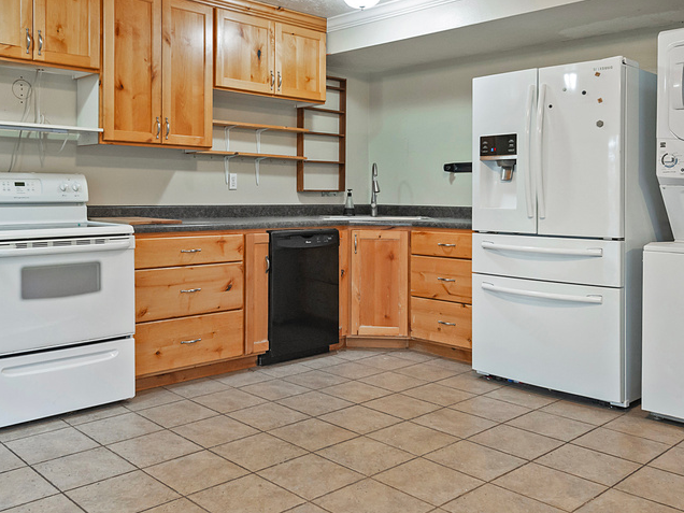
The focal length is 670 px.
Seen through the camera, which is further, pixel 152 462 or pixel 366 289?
pixel 366 289

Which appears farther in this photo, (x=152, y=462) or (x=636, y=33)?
(x=636, y=33)

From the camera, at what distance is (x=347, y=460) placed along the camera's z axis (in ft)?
8.78

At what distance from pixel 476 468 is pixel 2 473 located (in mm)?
1779

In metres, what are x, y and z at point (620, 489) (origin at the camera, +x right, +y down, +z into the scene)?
(0.97, 0.82, 2.48)

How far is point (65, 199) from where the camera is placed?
341 cm

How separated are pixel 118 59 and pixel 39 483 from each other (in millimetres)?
2206

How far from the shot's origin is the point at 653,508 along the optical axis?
7.69 ft

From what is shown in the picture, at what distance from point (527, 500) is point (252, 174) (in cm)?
301

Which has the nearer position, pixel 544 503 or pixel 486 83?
pixel 544 503

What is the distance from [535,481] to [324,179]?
3.14 m

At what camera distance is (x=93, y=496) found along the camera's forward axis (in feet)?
7.55

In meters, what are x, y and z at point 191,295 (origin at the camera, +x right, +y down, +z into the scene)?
(-0.83, 0.21, 3.64)

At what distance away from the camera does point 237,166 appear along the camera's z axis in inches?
181

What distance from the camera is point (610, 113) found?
3.28 m

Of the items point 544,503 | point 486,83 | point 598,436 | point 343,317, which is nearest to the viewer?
point 544,503

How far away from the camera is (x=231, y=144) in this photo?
4533 mm

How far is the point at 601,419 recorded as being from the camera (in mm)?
3267

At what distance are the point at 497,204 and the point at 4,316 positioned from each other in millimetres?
2569

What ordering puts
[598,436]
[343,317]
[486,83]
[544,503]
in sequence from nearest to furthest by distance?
1. [544,503]
2. [598,436]
3. [486,83]
4. [343,317]

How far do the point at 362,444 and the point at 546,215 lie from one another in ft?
5.08

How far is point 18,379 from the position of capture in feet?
9.48

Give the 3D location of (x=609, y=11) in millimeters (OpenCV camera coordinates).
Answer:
(1445, -1335, 3659)
